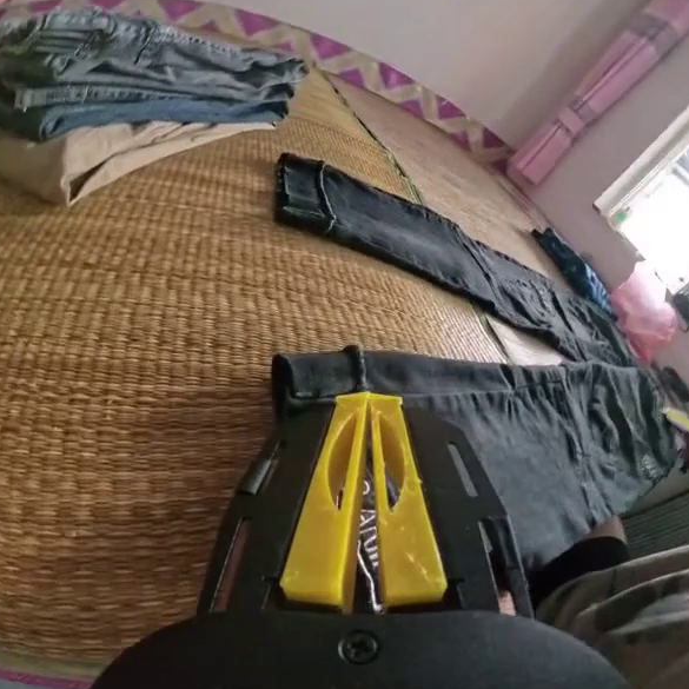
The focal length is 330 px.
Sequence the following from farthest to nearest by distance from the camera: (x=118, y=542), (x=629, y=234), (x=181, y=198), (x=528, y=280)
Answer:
(x=629, y=234), (x=528, y=280), (x=181, y=198), (x=118, y=542)

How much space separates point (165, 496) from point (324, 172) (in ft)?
1.920

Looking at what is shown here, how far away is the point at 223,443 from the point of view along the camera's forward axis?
0.234 m

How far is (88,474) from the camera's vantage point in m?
0.175

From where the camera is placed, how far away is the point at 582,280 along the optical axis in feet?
4.122

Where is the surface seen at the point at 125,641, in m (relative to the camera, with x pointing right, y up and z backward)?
(-0.137, -0.166, -0.118)

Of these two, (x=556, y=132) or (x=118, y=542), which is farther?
(x=556, y=132)

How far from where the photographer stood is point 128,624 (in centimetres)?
12.6

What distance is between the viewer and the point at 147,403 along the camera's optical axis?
0.227m

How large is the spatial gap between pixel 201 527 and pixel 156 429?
79 millimetres

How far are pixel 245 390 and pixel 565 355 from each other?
80.5 cm

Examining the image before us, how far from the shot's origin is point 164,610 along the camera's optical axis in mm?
142

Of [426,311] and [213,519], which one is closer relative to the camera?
[213,519]

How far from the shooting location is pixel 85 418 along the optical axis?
0.196 meters

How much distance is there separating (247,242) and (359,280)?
0.511 feet

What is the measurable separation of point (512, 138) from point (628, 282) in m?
2.257

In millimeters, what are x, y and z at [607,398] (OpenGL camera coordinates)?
(683, -120, -685)

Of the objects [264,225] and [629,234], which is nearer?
[264,225]

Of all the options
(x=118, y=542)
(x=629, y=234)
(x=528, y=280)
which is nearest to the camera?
(x=118, y=542)

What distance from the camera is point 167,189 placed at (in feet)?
1.298

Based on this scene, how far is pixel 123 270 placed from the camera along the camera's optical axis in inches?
11.37

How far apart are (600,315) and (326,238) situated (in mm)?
1265

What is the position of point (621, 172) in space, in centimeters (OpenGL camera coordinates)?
(242.7, 167.7, -214.1)
